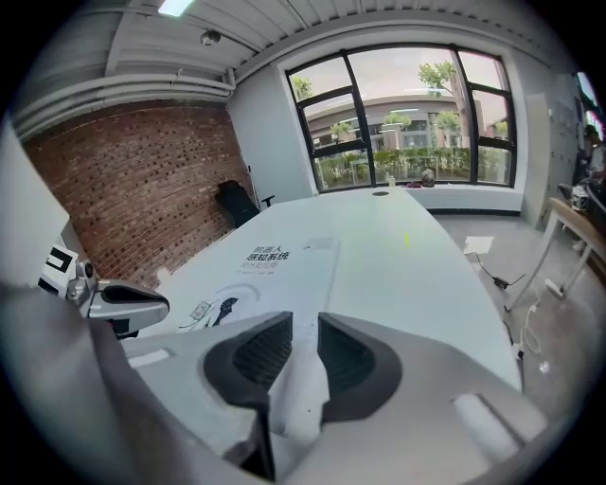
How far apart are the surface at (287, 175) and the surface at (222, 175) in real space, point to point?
Looks like 40.5 inches.
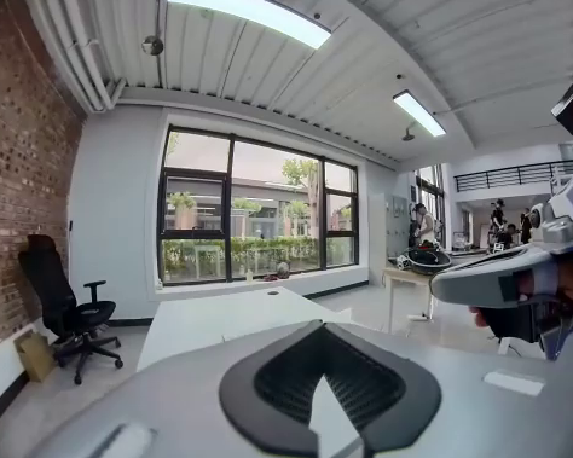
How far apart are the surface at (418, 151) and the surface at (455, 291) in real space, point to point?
Looks like 175.1 inches.
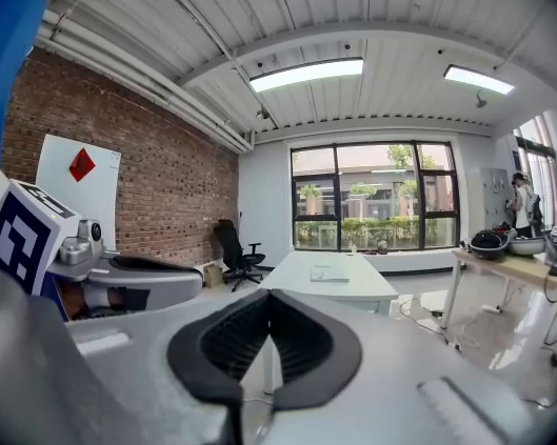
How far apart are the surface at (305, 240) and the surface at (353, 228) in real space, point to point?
Looks like 38.1 inches.
